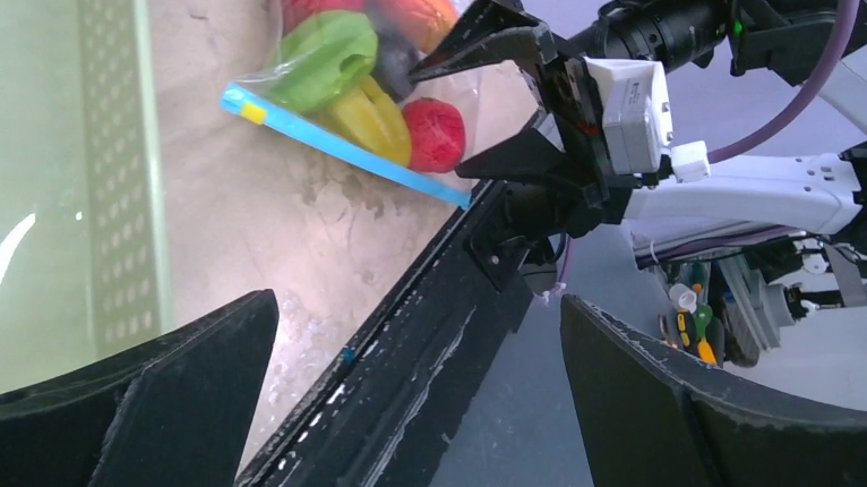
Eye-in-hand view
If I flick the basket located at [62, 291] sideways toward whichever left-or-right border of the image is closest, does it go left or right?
left
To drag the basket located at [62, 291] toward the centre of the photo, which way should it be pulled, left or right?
right
